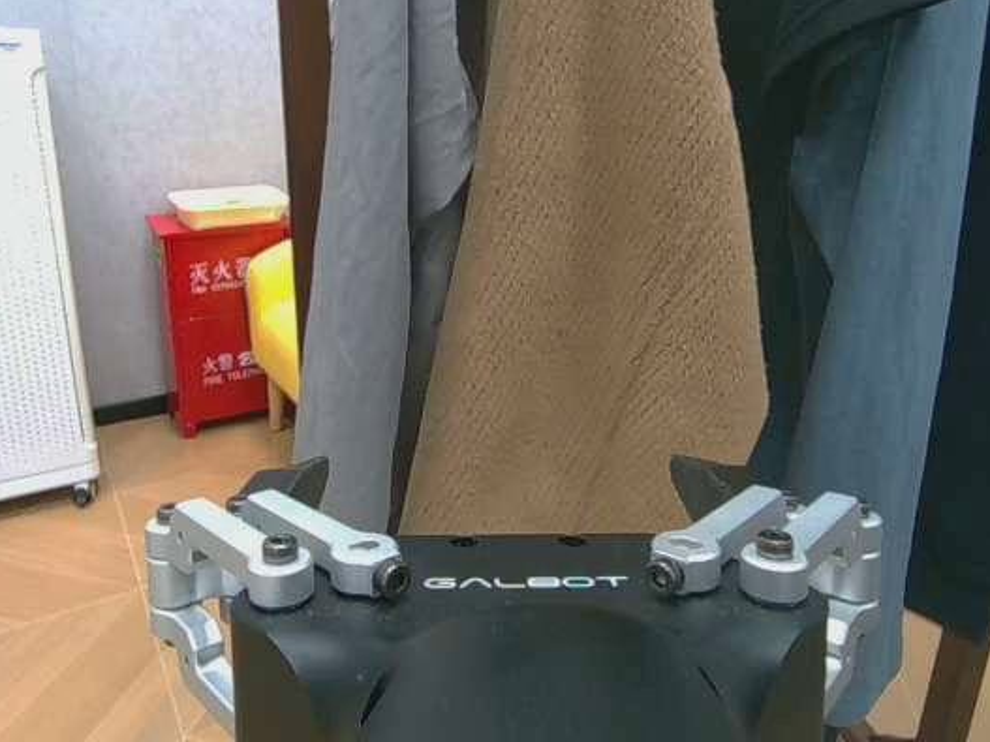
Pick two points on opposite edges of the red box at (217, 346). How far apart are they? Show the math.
Real size ≈ 52.4 cm
Edges: (217, 230), (217, 419)
Size in pixels = 419 - 230 = 189 px
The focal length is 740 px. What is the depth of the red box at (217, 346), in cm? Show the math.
Depth = focal length × real size / size in pixels = 740 × 52.4 / 189 = 205.2 cm
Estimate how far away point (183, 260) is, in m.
1.85
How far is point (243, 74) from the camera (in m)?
2.03
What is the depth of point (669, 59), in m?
0.30
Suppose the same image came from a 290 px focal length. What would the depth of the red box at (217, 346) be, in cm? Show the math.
Depth = focal length × real size / size in pixels = 290 × 52.4 / 189 = 80.4 cm
